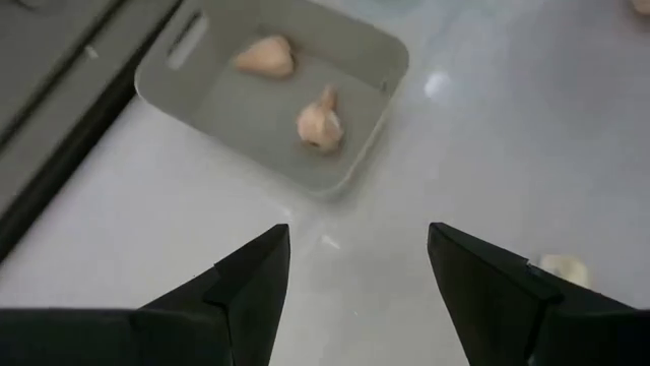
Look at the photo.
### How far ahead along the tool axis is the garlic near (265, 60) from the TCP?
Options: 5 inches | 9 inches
9 inches

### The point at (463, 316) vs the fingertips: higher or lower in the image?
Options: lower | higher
lower

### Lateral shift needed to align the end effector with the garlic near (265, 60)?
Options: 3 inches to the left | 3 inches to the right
3 inches to the left

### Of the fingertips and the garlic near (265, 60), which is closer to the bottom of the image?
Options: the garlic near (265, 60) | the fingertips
the fingertips

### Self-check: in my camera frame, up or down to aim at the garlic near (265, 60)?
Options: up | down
up

